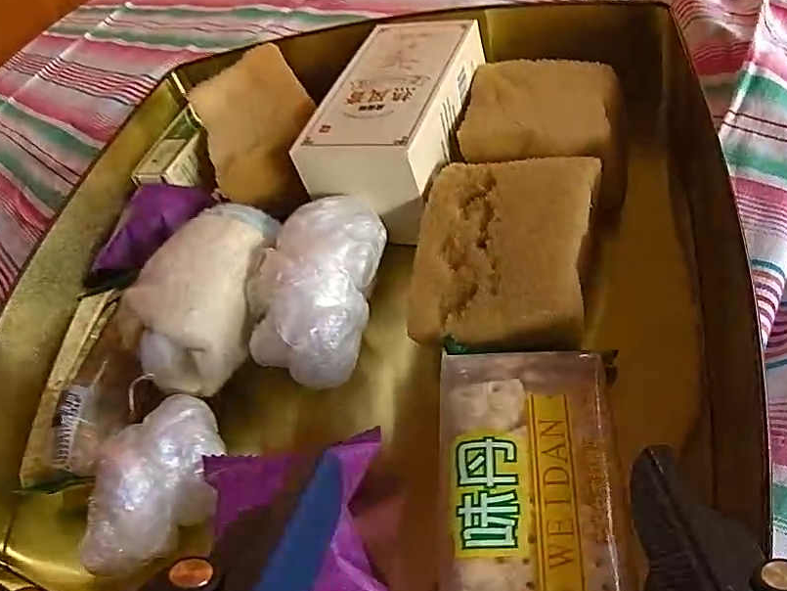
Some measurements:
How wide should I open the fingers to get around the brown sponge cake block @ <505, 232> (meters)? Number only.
0.056

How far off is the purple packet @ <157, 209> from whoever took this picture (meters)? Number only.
0.237

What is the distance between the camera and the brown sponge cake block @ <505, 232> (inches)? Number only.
7.4

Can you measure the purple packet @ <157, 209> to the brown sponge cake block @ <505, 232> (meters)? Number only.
0.160

